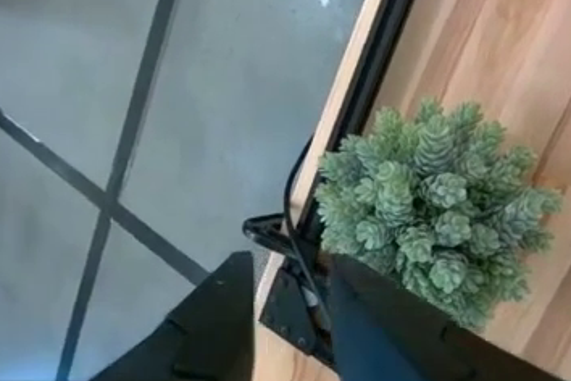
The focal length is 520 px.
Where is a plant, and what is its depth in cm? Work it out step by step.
Location: (431, 205)
Edge pixels: (341, 144), (535, 251)
Size in pixels = sqrt((535 - 341)^2 + (251 - 144)^2) = 222 px
Real size: about 13.7 cm
Depth = focal length * real size / size in pixels = 520 * 13.7 / 222 = 32.1 cm
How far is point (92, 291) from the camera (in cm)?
207.0
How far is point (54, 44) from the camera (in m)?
2.090
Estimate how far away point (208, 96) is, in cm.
163.6
